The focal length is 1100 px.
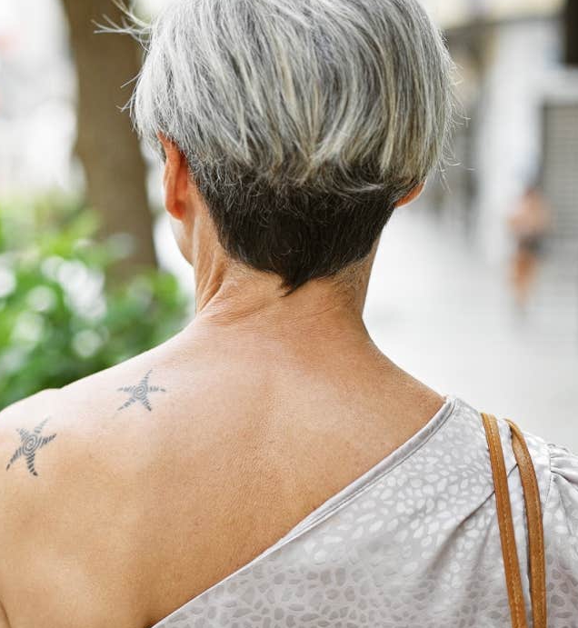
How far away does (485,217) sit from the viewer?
23.7 metres

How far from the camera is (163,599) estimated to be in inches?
49.6

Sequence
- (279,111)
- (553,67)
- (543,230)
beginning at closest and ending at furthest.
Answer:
(279,111) < (543,230) < (553,67)

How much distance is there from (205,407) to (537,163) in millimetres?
20476

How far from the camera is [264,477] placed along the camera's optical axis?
1258mm

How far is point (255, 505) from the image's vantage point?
1251mm

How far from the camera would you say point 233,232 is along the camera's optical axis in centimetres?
128

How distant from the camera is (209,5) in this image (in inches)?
48.3

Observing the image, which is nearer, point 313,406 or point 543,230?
point 313,406

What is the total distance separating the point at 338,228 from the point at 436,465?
11.7 inches

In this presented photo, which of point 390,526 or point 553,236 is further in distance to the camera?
point 553,236

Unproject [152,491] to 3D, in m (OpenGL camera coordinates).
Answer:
(-0.15, -0.20, -1.24)

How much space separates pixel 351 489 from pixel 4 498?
1.31ft

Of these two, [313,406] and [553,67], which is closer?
[313,406]

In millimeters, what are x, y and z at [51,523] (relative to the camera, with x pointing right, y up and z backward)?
(-271, -238, -1256)

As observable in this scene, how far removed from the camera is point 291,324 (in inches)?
51.7

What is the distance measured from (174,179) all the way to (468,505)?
51cm

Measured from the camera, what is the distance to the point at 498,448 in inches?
50.9

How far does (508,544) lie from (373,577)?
156mm

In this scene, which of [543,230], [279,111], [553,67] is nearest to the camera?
[279,111]

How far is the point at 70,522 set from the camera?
1248 mm

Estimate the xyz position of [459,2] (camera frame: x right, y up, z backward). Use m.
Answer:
(3.53, 6.46, -22.76)

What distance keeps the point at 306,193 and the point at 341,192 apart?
0.04 metres
